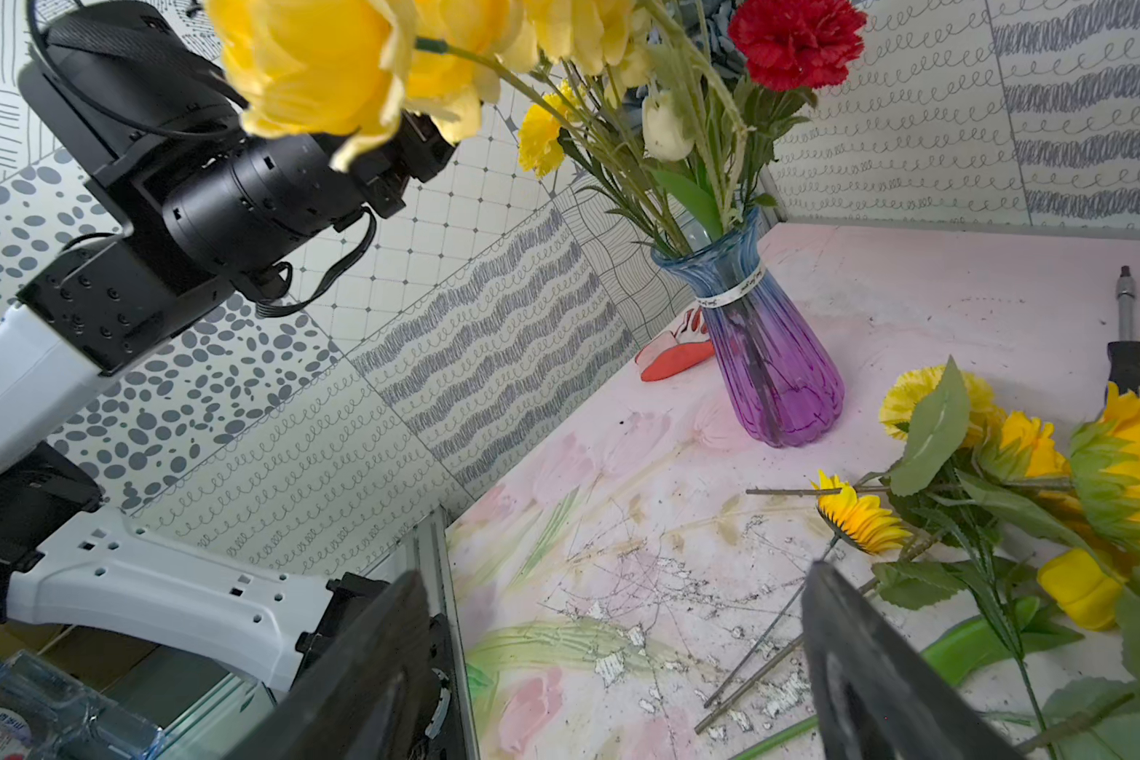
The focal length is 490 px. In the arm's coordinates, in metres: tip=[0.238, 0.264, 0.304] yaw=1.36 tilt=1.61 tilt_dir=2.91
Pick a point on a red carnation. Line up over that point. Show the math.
Red carnation: at (797, 33)
Spot straight below the gripper: below the picture
Error right in the picture ≈ 0.136 m
Error up in the picture ≈ 0.229 m
Picture right, in the arm's axes = (cos(yaw), sin(yaw)) = (cos(1.36), sin(1.36)) = (0.209, 0.978)
Picture up, in the arm's axes = (-sin(yaw), cos(yaw)) = (-0.978, 0.209)
Move = error right × picture right + error up × picture up = 0.136 × (0.209, 0.978) + 0.229 × (-0.978, 0.209) = (-0.196, 0.181) m
Goal = tip + move = (0.238, 0.264) + (-0.196, 0.181) = (0.042, 0.445) m
Length of the move = √((-0.196)² + 0.181²) = 0.267 m
Lined up before moving (within 0.02 m)? 0.267 ≥ 0.02, so no
